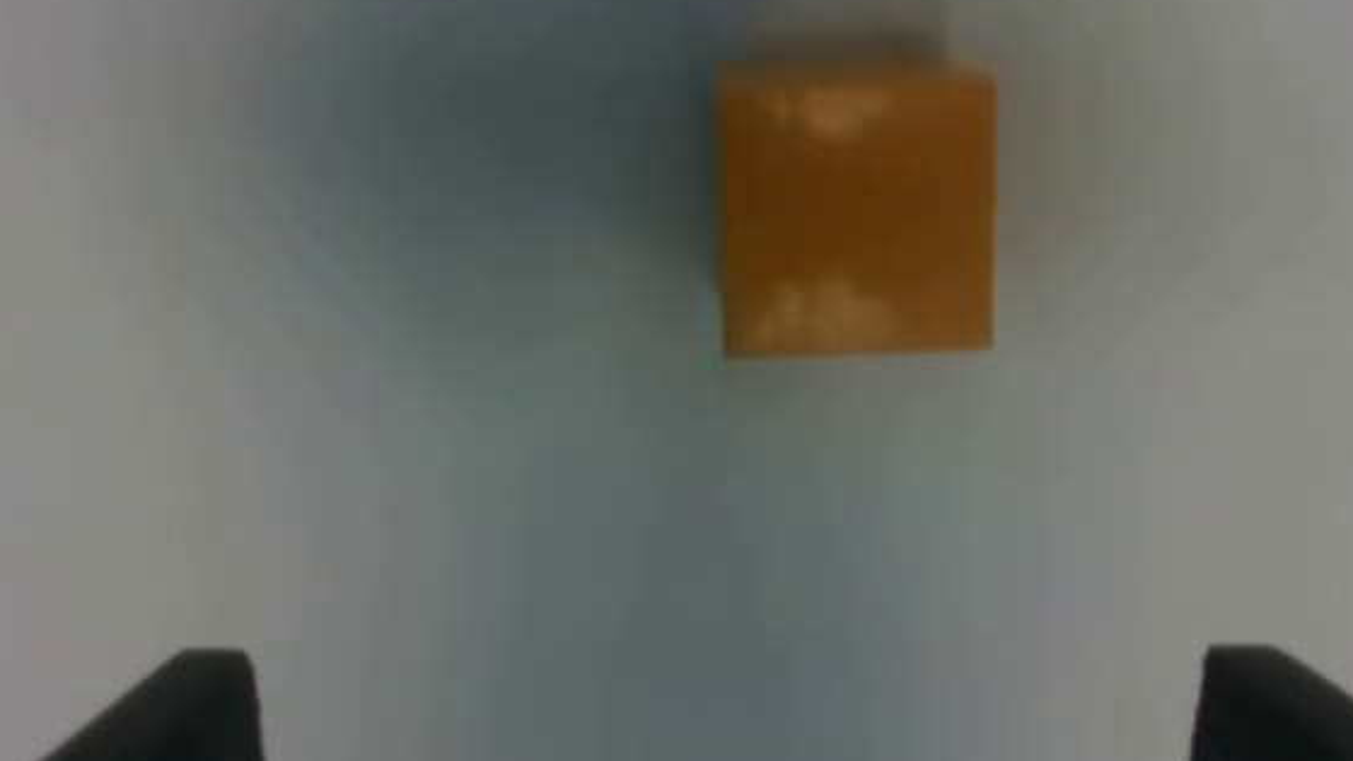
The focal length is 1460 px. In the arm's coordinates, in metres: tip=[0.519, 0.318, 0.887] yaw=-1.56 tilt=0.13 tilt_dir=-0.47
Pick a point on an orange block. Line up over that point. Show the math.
Orange block: at (858, 167)
Where the gripper would land: (668, 282)
Gap right in the picture: about 0.026 m
Gap up in the picture: about 0.028 m
Picture right, in the arm's axes = (cos(yaw), sin(yaw)) = (cos(-1.56), sin(-1.56)) = (0.011, -1.000)
Picture up, in the arm's axes = (-sin(yaw), cos(yaw)) = (1.000, 0.011)
Move = gap right * picture right + gap up * picture up = 0.026 * (0.011, -1.000) + 0.028 * (1.000, 0.011) = (0.028, -0.026) m
New position = tip + move = (0.519, 0.318) + (0.028, -0.026) = (0.547, 0.292) m
Length of the move = sqrt(0.028^2 + (-0.026)^2) = 0.038 m
Lined up before moving (within 0.02 m)? 0.038 >= 0.02, so no
